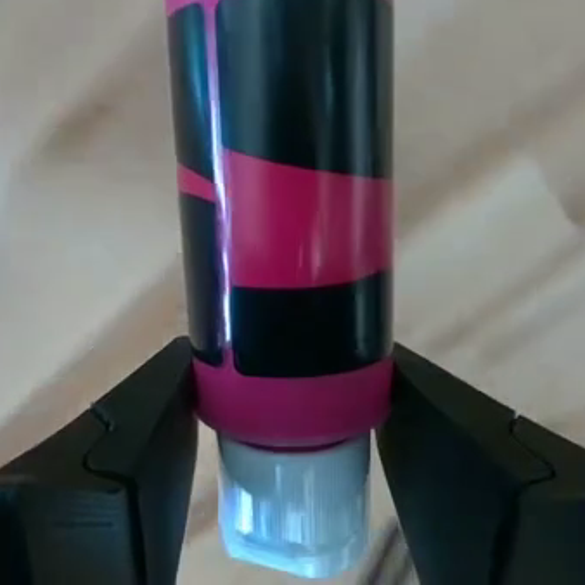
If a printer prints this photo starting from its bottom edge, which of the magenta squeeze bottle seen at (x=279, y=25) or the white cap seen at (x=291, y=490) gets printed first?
The white cap.

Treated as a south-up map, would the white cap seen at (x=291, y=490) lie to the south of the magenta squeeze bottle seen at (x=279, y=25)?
No.

